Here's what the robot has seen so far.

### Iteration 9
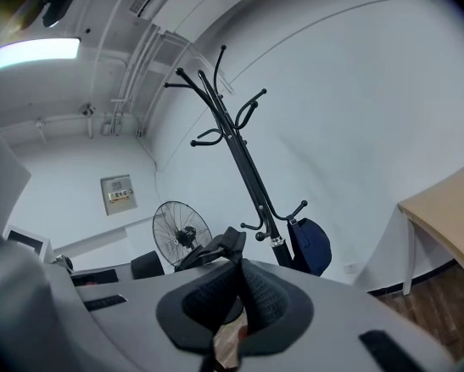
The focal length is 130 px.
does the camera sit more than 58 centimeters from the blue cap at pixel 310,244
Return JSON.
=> {"value": false}
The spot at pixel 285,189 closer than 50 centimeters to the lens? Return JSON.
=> {"value": false}
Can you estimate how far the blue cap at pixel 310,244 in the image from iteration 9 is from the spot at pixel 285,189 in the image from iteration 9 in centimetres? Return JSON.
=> {"value_cm": 62.8}
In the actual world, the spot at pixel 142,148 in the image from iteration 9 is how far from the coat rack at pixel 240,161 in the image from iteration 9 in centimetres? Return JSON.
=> {"value_cm": 271.8}

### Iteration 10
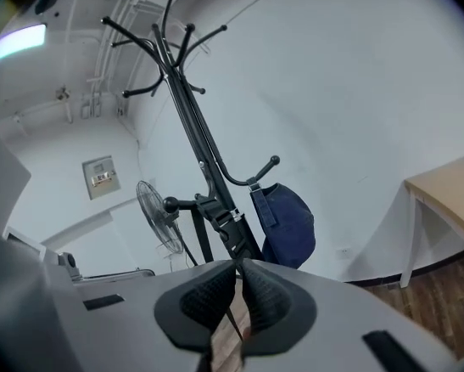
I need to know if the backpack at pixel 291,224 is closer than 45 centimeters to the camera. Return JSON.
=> {"value": true}
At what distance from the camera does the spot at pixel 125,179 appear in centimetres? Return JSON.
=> {"value_cm": 180.8}
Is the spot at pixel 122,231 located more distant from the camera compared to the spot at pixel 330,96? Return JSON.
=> {"value": true}
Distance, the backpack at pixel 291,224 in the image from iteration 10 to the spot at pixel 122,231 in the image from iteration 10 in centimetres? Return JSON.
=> {"value_cm": 234.0}
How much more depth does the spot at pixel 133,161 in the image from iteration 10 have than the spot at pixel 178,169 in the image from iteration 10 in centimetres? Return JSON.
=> {"value_cm": 51.9}
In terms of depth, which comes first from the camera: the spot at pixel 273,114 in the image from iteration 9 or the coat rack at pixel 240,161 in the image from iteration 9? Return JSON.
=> {"value": "coat rack at pixel 240,161 in the image from iteration 9"}
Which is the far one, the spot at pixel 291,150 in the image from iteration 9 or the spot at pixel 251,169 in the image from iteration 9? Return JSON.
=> {"value": "spot at pixel 291,150 in the image from iteration 9"}
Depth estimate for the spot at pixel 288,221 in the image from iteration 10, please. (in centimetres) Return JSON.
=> {"value_cm": 23.4}
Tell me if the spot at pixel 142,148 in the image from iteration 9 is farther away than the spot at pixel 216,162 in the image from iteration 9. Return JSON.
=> {"value": true}
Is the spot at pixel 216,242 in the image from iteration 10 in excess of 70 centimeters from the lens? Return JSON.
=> {"value": true}
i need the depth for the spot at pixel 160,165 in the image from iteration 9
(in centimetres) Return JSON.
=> {"value_cm": 221.5}
